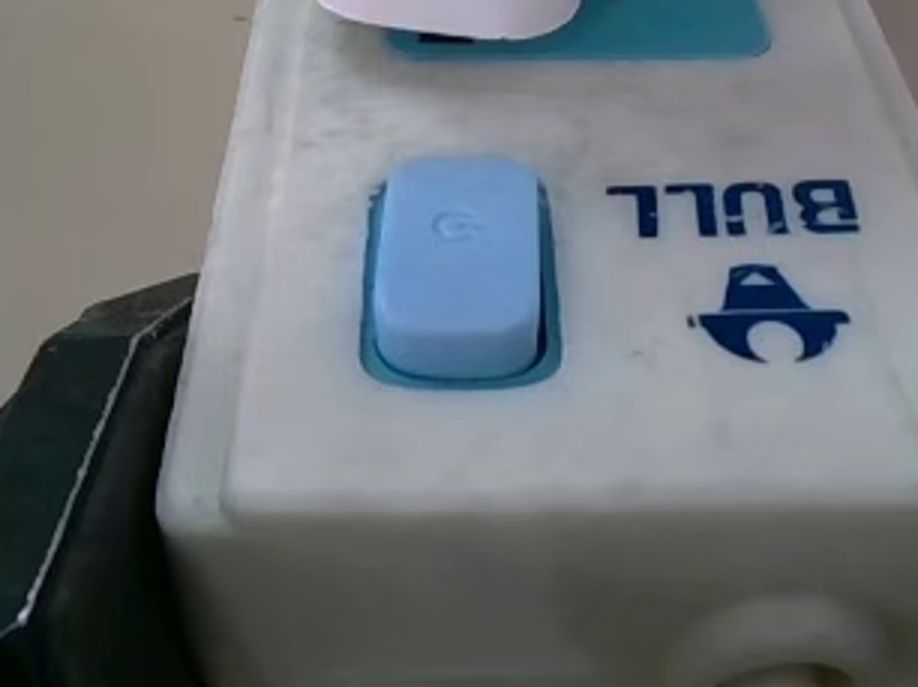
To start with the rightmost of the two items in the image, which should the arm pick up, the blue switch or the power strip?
The power strip.
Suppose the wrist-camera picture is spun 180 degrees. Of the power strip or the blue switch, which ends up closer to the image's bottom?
The blue switch.
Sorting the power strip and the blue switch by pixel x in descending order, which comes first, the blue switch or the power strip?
The power strip.
